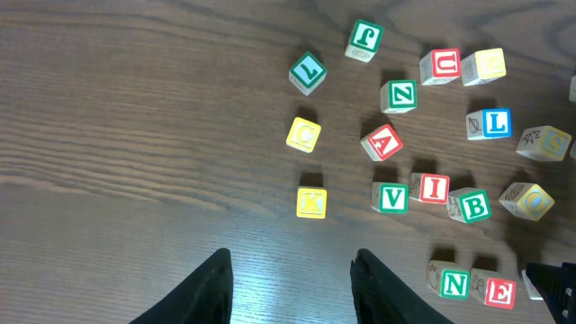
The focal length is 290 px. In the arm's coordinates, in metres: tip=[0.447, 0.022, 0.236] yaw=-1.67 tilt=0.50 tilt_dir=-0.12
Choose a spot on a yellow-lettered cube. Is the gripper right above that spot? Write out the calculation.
Yellow-lettered cube: pixel (312, 196)
Going straight down, the gripper lands at: (285, 201)
Gap right in the image ≈ 0.028 m
Gap up in the image ≈ 0.008 m
Image right, in the arm's axes = (cos(yaw), sin(yaw)) = (cos(-1.67), sin(-1.67)) = (-0.099, -0.995)
Image up, in the arm's axes = (-sin(yaw), cos(yaw)) = (0.995, -0.099)
Move = gap right * image right + gap up * image up = 0.028 * (-0.099, -0.995) + 0.008 * (0.995, -0.099) = (0.005, -0.029) m
Target = tip + move = (0.447, 0.022) + (0.005, -0.029) = (0.452, -0.007) m
Length of the move = sqrt(0.005^2 + (-0.029)^2) = 0.029 m
Lined up (within 0.02 m)? 0.029 >= 0.02, so no
